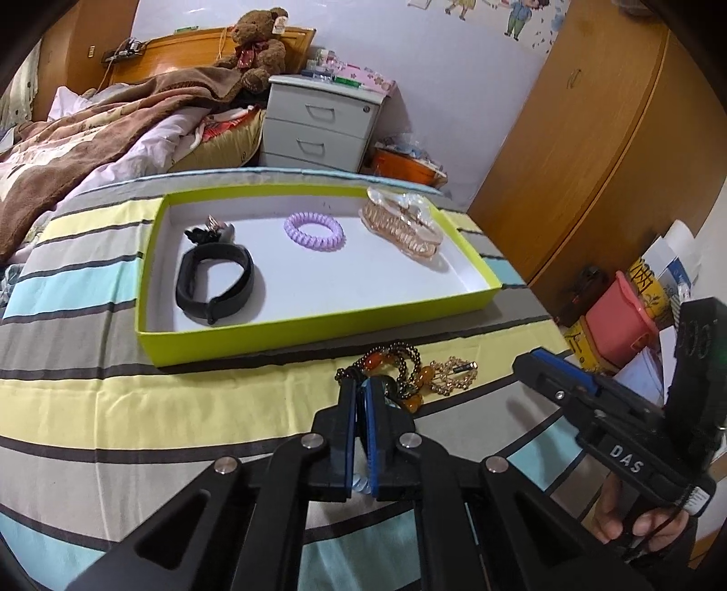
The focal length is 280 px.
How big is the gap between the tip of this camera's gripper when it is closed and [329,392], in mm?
35

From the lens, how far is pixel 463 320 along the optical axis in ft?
0.771

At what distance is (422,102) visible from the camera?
1035 millimetres

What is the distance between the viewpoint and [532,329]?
262 mm

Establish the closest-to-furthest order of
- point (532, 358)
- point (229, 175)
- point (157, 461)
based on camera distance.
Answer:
point (157, 461) → point (532, 358) → point (229, 175)

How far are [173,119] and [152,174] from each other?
227 mm

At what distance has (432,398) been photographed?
17.6 centimetres

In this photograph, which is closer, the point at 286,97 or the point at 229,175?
the point at 229,175

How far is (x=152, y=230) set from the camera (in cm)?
15.2

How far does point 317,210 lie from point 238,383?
0.622 ft

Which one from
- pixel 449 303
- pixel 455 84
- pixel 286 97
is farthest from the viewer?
pixel 455 84

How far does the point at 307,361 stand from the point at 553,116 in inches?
45.94

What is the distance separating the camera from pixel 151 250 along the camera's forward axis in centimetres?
14.9

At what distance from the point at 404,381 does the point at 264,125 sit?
3.356 ft

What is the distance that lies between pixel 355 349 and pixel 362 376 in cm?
2.9

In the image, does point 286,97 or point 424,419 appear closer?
point 424,419

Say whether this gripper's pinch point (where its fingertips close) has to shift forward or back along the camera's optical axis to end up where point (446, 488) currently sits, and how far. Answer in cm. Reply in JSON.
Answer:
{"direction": "back", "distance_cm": 7.2}

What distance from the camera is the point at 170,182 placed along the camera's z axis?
0.804ft

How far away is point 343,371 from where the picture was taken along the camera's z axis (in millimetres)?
162

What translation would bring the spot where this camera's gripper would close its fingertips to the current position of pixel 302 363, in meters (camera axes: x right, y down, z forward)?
(-0.034, -0.004, 0.035)

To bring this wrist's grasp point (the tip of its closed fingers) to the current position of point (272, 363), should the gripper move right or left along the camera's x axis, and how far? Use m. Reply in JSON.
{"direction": "left", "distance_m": 0.051}

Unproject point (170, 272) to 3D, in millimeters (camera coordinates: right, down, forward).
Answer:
(-140, -30, 172)

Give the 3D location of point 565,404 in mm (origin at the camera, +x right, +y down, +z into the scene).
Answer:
(113, 50, 117)

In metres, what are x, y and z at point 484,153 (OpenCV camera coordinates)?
(0.645, -0.819, 1.167)

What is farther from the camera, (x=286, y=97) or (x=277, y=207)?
(x=286, y=97)

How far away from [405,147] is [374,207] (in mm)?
1117

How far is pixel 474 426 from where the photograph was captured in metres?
0.170
